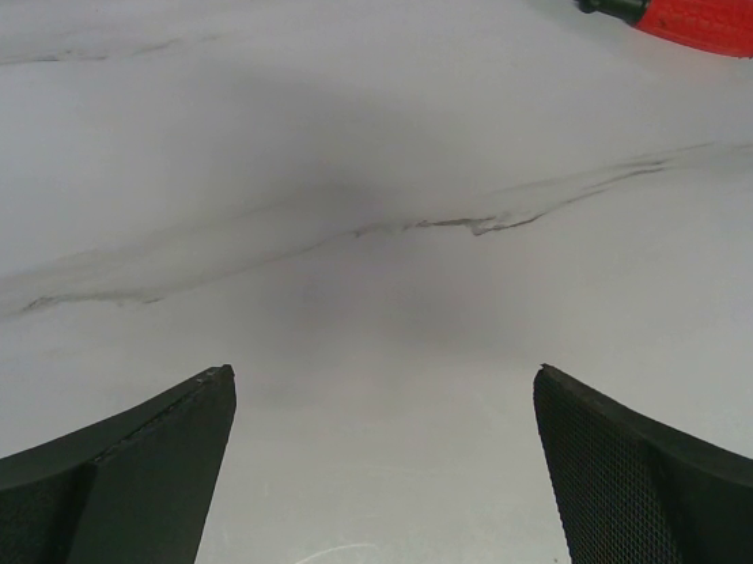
forward fingertip travel left to the screwdriver ... 5.9 inches
the screwdriver lateral offset from jaws ... right by 5.7 inches
